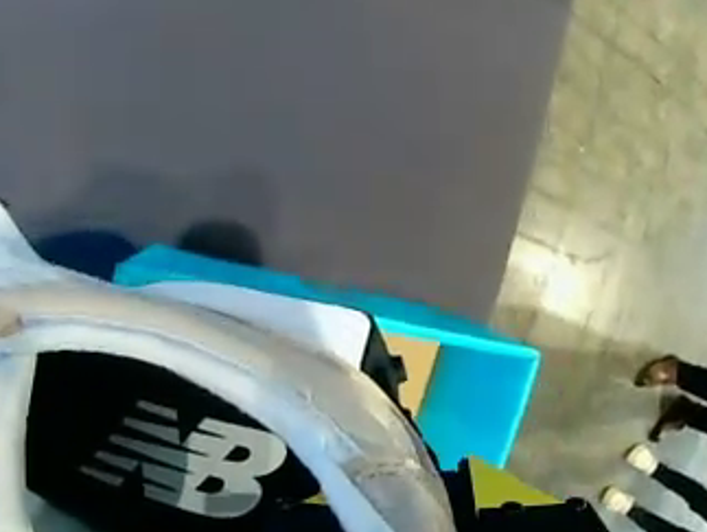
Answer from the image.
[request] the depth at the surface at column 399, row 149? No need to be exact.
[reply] 42 cm.
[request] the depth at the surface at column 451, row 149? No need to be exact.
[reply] 44 cm.
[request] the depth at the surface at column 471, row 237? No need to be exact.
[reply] 45 cm.
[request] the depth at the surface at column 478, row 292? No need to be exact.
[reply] 46 cm.
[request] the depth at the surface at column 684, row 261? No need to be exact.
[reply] 160 cm.
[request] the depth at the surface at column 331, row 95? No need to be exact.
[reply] 40 cm.
